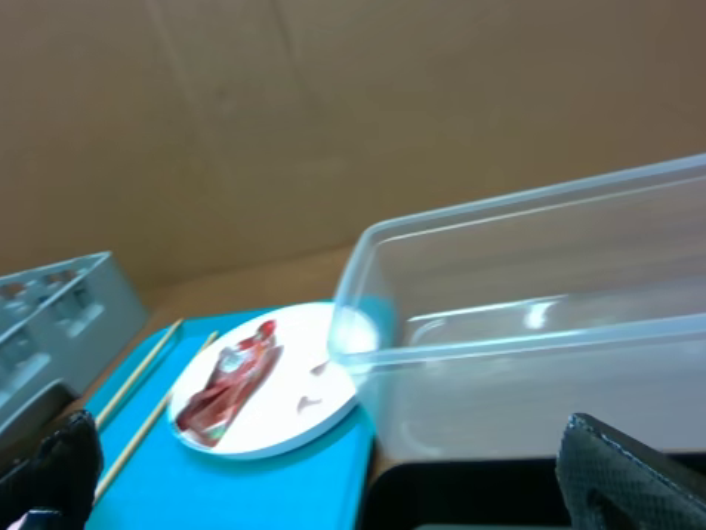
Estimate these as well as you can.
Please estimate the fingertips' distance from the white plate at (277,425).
296 millimeters

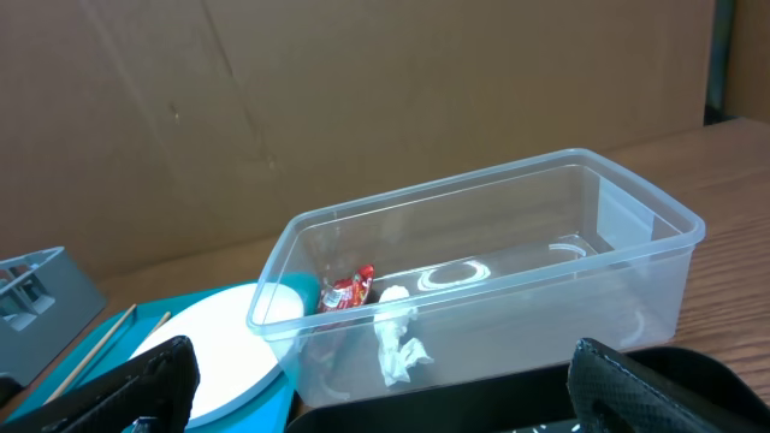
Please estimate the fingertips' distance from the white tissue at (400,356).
206 millimeters

